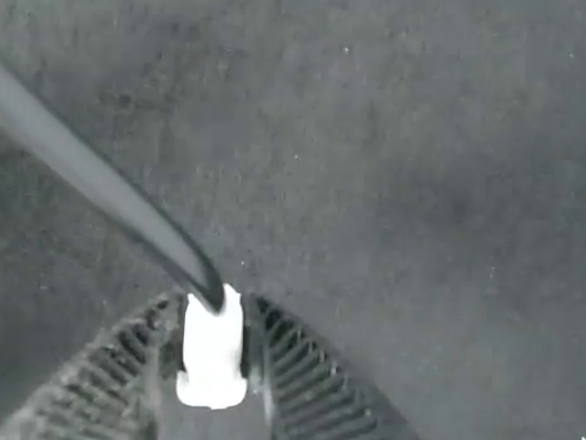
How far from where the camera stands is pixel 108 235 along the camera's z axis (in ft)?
0.702

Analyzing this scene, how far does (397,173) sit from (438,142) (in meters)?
0.019

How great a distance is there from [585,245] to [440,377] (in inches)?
2.96

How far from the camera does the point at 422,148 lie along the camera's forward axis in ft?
0.723

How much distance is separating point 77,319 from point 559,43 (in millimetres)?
209

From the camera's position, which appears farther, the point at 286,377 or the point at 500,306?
the point at 500,306

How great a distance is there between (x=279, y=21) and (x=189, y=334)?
0.449ft

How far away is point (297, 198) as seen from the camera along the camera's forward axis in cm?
21.8

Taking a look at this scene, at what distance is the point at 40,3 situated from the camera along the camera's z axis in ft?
0.668

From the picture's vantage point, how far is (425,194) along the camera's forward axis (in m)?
0.222

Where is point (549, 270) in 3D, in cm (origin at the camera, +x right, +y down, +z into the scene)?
(9.8, 1.9, 22.9)

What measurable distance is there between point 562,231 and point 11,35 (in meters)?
0.219

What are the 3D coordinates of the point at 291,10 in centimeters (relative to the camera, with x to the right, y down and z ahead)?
(-0.1, -7.6, 21.1)

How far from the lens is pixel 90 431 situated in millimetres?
86

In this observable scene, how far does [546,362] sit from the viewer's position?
9.17 inches

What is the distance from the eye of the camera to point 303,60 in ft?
0.700

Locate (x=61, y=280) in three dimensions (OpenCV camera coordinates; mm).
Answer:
(-90, 23, 214)

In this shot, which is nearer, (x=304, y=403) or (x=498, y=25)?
(x=304, y=403)

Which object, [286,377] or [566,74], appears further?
[566,74]

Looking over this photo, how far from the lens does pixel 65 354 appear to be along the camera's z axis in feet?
0.713

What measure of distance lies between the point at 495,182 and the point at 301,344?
0.140m
